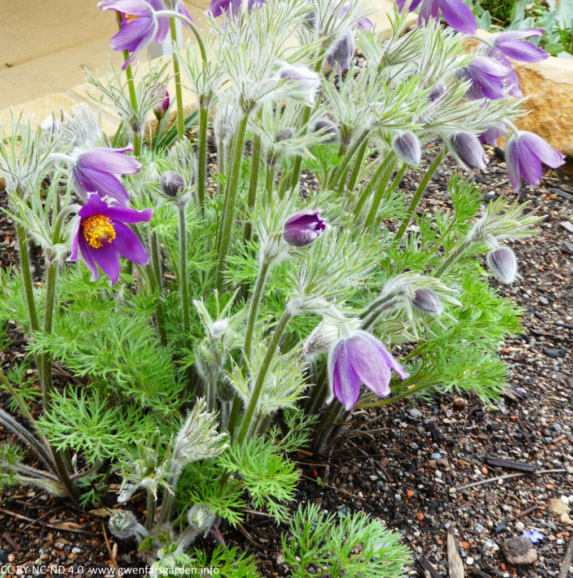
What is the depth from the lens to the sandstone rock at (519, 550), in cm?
79.4
